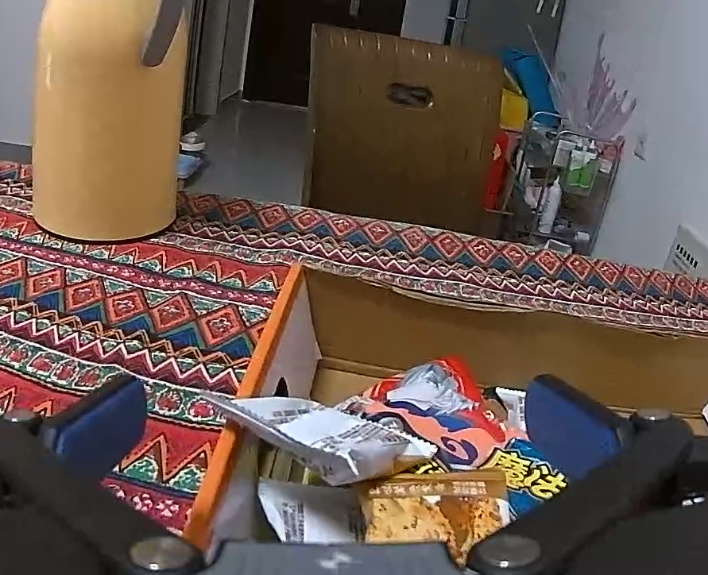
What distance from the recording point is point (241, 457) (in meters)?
0.219

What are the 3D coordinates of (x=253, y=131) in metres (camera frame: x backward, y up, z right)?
(-3.747, 1.015, -0.654)

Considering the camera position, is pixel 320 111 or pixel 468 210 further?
pixel 468 210

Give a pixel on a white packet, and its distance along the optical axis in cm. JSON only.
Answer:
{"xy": [323, 431], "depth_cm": 21.9}

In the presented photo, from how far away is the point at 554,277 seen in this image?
568 millimetres

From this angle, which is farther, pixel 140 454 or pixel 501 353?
pixel 501 353

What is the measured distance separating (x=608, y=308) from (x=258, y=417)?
42.7 cm

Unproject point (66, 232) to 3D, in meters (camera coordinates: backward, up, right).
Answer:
(-0.468, 0.044, -0.248)

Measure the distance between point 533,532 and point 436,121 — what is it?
3.582ft

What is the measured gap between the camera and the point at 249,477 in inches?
8.76

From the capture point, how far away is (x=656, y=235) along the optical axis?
1.602 m

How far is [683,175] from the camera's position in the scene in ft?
4.804

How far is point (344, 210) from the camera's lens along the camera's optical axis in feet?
3.672

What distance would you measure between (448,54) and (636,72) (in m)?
1.103

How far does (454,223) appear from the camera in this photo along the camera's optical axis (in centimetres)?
118.2

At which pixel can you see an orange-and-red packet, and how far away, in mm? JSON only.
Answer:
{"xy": [427, 403], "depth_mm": 276}

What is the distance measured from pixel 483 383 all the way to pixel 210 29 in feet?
12.115

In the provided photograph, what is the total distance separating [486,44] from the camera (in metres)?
2.720

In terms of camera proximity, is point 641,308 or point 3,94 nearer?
point 641,308

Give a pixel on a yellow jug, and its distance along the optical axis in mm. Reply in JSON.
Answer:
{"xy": [109, 86], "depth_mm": 420}

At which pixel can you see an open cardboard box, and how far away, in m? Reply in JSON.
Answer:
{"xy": [506, 332], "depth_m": 0.362}
